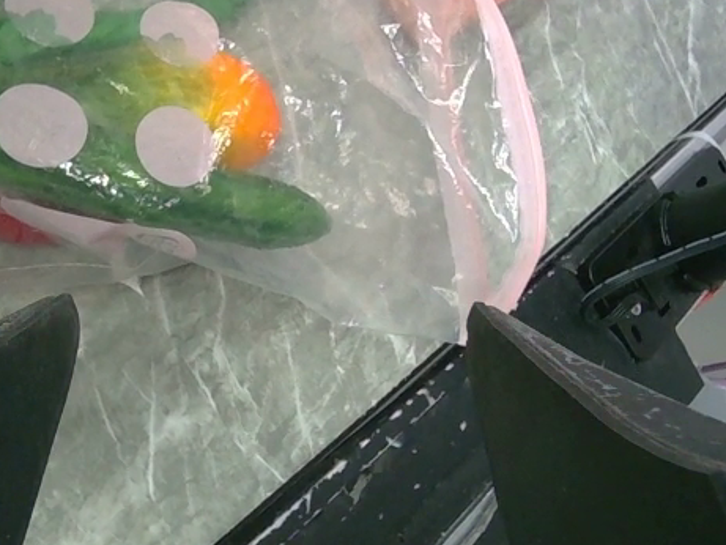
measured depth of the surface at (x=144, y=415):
0.27 m
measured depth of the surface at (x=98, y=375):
0.26 m
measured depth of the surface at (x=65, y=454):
0.25 m
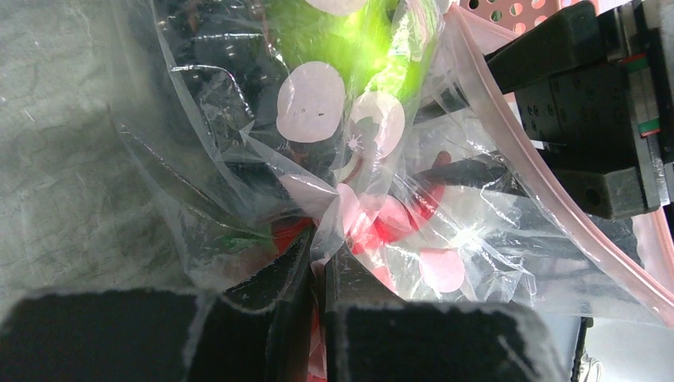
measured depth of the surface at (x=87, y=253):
0.12 m
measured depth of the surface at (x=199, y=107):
0.13 m
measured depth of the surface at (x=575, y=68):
0.14 m
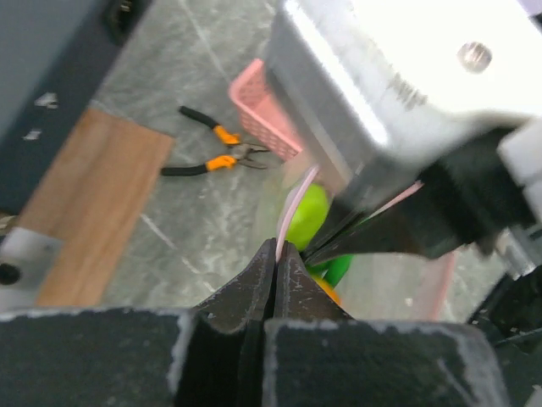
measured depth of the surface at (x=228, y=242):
0.48 m
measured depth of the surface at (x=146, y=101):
0.52 m
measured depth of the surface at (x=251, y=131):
0.50 m
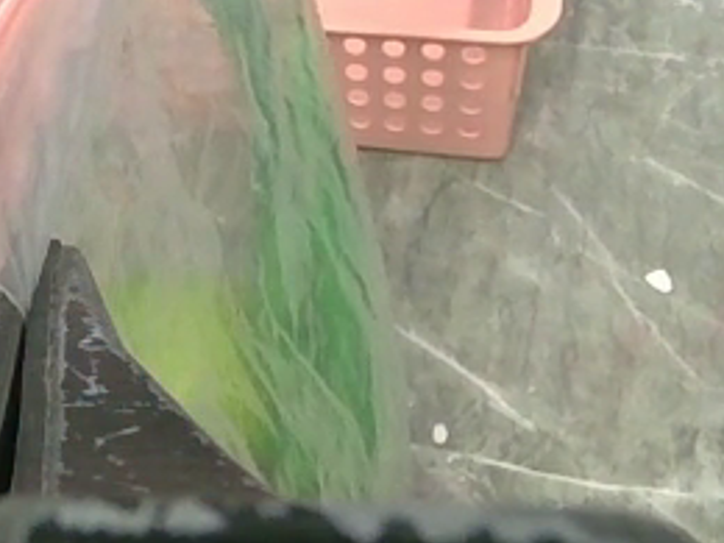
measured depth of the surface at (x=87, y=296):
0.12 m
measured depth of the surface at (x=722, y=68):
0.56 m
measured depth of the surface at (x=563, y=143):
0.54 m
